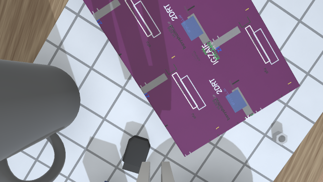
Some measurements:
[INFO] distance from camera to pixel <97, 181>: 198 mm
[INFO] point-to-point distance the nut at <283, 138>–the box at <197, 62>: 152 mm
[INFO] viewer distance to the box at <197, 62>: 132 mm
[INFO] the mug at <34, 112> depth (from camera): 121 mm
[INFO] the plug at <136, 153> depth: 184 mm
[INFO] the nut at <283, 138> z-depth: 192 mm
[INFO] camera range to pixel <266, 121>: 194 mm
